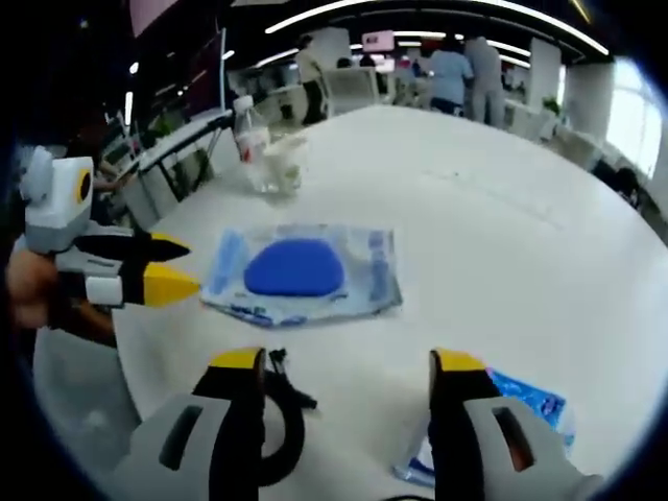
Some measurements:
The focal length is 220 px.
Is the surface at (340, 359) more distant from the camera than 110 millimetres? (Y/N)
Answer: Y
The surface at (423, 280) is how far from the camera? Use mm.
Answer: 217
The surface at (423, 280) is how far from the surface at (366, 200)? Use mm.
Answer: 154
